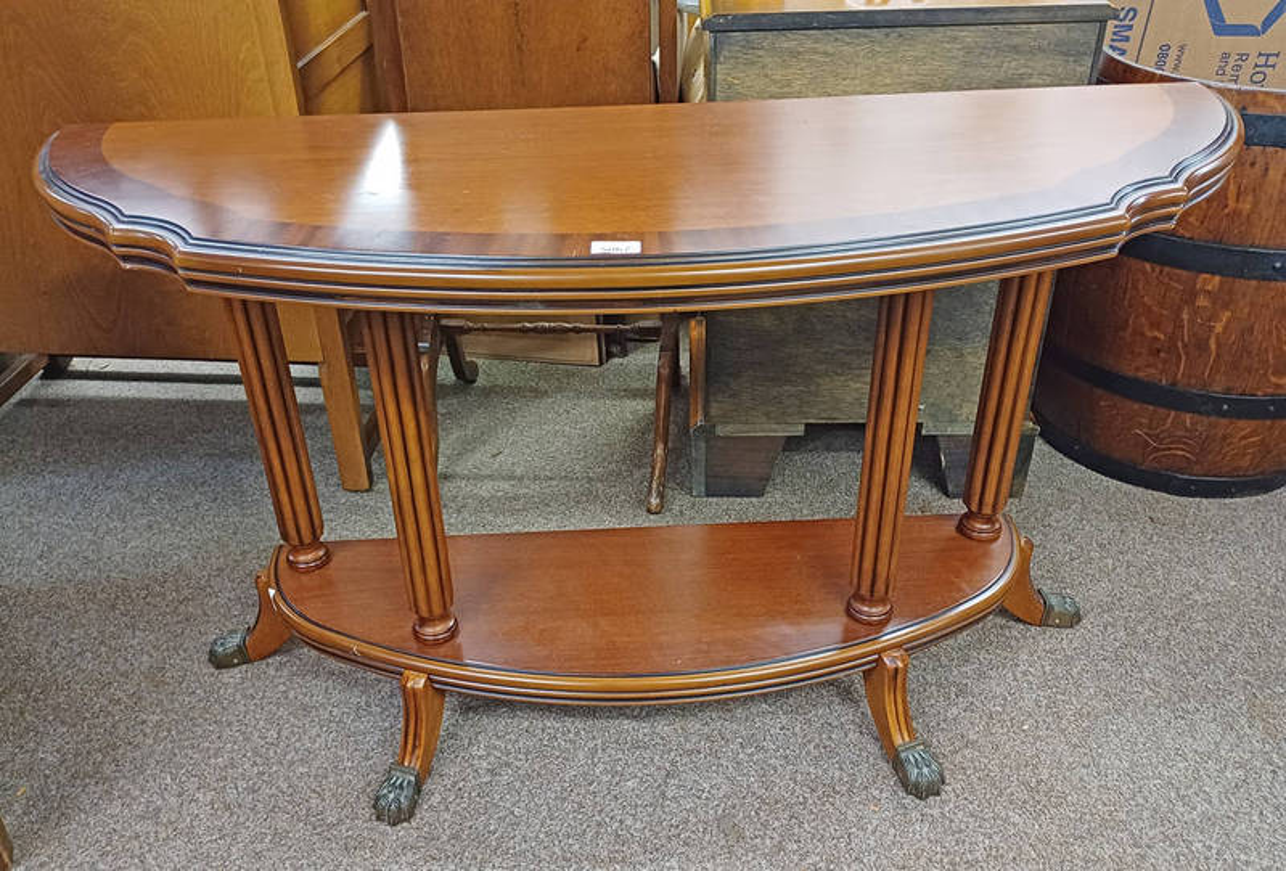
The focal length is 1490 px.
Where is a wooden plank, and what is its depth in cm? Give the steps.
Location: (643, 593)
Edge pixels: (290, 606), (1010, 568)
Size in pixels = sqrt((1010 - 290)^2 + (606 - 568)^2) = 721 px
Physical size ≈ 88.9 cm
Depth = focal length * physical size / size in pixels = 1490 * 88.9 / 721 = 183.7 cm
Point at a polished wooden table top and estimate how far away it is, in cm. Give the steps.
Location: (643, 200)
Edge pixels: (55, 209), (1222, 171)
Size in pixels = sqrt((1222 - 55)^2 + (209 - 171)^2) = 1168 px
Physical size ≈ 117.7 cm
Depth = focal length * physical size / size in pixels = 1490 * 117.7 / 1168 = 150.1 cm
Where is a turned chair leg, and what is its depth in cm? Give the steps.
Location: (663, 410)
Edge pixels: (655, 513), (671, 315)
Size in pixels = sqrt((671 - 655)^2 + (513 - 315)^2) = 199 px
Physical size ≈ 30.7 cm
Depth = focal length * physical size / size in pixels = 1490 * 30.7 / 199 = 229.9 cm
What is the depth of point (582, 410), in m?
2.544
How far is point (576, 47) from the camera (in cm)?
222.9
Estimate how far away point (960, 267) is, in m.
1.419
